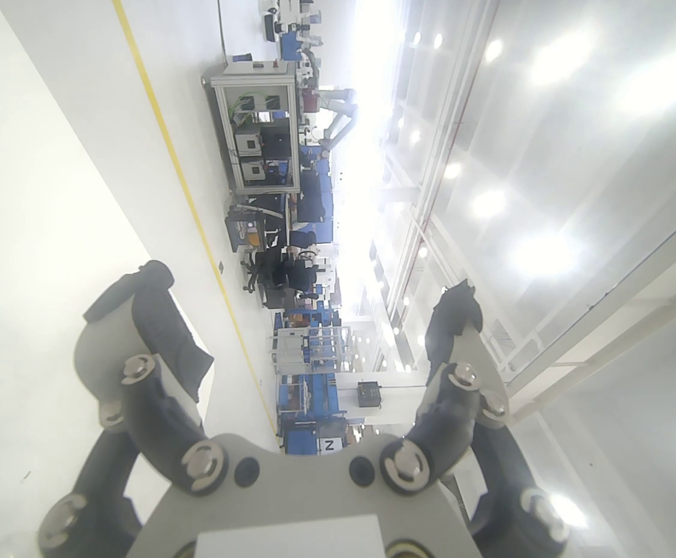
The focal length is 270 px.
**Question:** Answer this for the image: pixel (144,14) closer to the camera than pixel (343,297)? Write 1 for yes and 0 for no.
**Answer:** 1

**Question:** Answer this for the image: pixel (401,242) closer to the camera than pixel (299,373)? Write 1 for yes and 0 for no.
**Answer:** 0

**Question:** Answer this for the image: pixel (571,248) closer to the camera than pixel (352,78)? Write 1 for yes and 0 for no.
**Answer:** 1

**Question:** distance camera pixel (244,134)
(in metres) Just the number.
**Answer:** 2.98

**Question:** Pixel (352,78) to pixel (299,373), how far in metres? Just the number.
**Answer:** 6.44

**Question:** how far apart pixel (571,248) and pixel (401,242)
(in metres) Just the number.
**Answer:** 3.59

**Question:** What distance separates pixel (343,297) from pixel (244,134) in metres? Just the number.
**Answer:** 4.92

